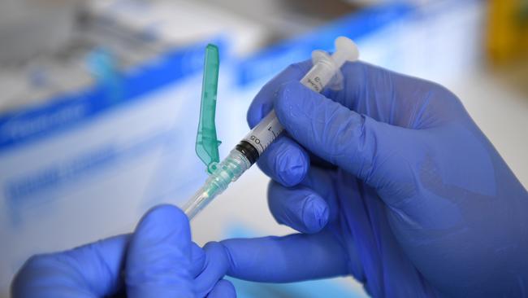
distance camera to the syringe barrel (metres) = 0.448
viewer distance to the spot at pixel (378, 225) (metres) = 0.467
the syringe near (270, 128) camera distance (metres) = 0.446
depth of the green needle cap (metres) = 0.428
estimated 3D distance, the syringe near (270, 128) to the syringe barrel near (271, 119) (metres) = 0.004
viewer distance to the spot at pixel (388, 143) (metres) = 0.427
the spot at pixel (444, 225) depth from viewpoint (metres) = 0.429
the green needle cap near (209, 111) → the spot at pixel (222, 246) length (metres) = 0.061
